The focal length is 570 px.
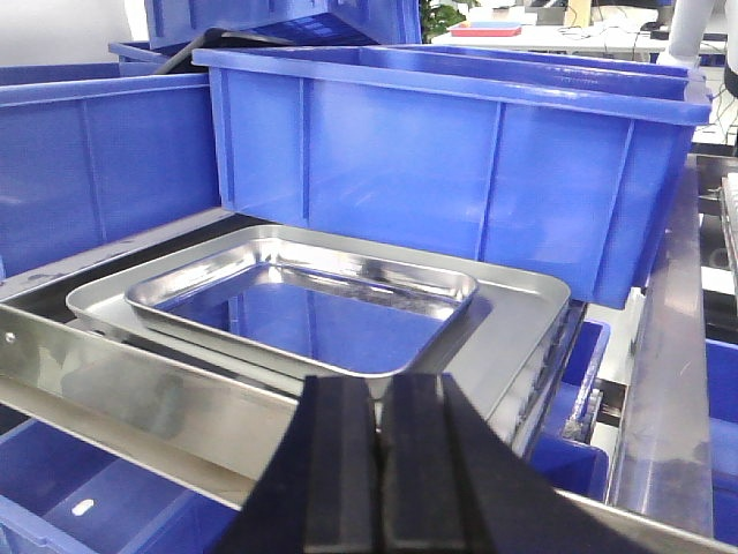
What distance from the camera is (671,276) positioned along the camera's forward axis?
47.6cm

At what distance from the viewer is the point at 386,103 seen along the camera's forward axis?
0.511 metres

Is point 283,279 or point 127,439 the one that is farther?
point 283,279

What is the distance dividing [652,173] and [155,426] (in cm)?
40.2

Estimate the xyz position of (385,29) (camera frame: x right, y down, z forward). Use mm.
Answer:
(26, -368, 915)

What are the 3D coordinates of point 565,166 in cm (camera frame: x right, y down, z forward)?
(16.1, -7.5, 46.6)

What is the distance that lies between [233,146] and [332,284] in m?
0.214

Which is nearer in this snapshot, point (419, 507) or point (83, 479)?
point (419, 507)

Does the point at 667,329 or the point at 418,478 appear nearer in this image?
the point at 418,478

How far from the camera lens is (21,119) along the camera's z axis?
48.3cm

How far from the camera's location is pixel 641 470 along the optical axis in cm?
27.2

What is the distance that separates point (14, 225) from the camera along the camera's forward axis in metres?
0.491

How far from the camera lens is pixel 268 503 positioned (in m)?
0.075

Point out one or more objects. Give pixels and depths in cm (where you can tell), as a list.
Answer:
- small silver tray (311, 319)
- large silver tray (512, 319): 44.2 cm
- screw (10, 339): 40.7 cm

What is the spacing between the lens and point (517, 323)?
437 mm

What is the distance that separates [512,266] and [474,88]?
16.1cm

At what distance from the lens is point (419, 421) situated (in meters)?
0.095

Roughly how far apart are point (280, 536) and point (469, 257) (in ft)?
1.561
